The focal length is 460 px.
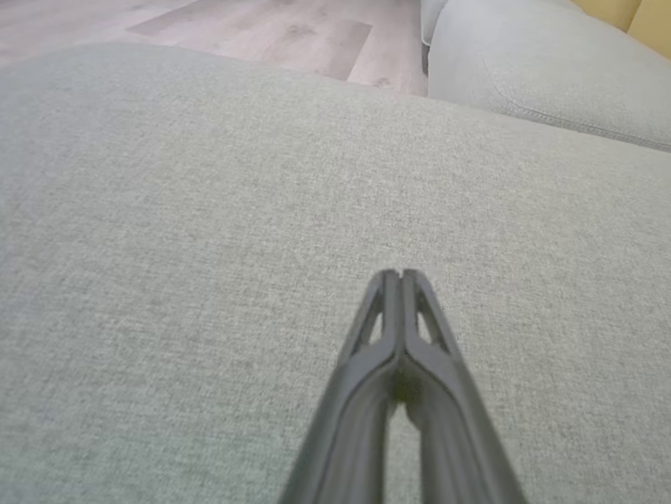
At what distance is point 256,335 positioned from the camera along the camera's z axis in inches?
6.77

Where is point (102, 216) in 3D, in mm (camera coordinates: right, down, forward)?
(-100, -16, 212)

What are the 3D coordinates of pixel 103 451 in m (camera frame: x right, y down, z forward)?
(-0.066, 0.057, 0.139)

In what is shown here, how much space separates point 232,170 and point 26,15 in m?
1.698

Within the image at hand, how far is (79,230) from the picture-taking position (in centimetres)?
20.5

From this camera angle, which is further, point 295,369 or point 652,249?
point 652,249

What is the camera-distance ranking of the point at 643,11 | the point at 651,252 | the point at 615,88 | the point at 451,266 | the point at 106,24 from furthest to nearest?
the point at 106,24 > the point at 643,11 > the point at 615,88 > the point at 651,252 > the point at 451,266

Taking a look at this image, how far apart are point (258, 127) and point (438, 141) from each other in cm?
12.1

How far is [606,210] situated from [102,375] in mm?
274

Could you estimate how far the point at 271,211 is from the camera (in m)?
0.226

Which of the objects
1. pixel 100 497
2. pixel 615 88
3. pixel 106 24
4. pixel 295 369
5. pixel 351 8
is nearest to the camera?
pixel 100 497

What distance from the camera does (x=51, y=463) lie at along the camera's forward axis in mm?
136

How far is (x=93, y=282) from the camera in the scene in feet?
0.602

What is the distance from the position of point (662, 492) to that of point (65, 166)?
28.9 cm

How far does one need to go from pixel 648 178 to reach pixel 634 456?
0.247 meters

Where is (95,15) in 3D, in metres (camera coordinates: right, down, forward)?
(-0.802, -0.795, 1.621)

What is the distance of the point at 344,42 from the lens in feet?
6.173

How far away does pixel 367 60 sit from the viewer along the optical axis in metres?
1.745

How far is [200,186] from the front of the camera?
236 mm

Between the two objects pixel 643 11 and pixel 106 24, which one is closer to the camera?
pixel 643 11

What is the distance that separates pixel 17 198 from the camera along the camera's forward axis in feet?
0.715

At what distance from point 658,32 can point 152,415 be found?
160.4 cm

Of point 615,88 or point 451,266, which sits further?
point 615,88
